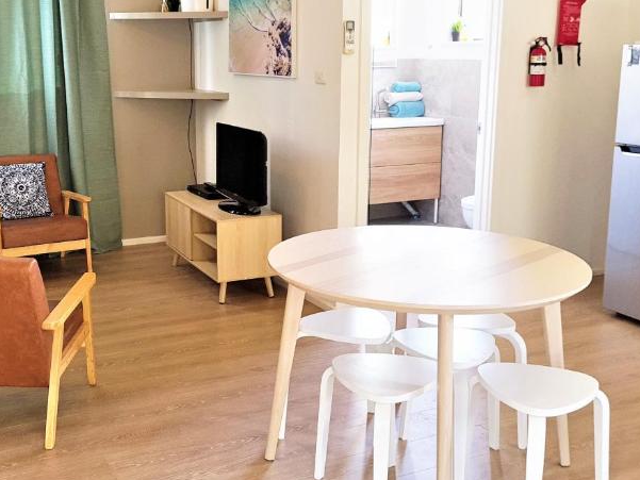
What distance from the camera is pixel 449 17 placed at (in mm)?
6161

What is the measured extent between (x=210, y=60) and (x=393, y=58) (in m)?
1.53

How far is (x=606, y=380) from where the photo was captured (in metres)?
3.66

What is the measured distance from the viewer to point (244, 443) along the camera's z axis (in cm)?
300

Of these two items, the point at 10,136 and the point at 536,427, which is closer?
the point at 536,427

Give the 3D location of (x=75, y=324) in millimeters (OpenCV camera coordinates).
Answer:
(-1003, 344, 3294)

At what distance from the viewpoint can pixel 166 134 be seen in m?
5.96

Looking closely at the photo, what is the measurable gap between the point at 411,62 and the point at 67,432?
14.1 feet

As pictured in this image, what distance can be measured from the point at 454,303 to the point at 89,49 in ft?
13.1

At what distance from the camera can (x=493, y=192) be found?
479 cm

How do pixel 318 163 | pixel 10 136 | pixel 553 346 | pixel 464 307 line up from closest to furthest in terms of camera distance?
pixel 464 307 < pixel 553 346 < pixel 318 163 < pixel 10 136

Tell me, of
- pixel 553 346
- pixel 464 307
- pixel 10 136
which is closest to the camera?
pixel 464 307

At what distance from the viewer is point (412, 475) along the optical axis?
281cm

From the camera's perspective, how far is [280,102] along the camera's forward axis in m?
4.79

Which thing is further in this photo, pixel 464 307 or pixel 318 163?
pixel 318 163

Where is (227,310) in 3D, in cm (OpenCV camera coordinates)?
(-52, 39, 451)

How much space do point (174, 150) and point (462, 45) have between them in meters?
2.25

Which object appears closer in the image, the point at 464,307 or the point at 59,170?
the point at 464,307

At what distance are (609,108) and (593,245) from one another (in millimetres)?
858

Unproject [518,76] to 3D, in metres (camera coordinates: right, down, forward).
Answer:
(1.13, -0.94, 4.72)

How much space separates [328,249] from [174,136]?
347 centimetres

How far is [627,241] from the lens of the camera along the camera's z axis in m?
4.37

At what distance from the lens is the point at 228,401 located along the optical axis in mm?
3352
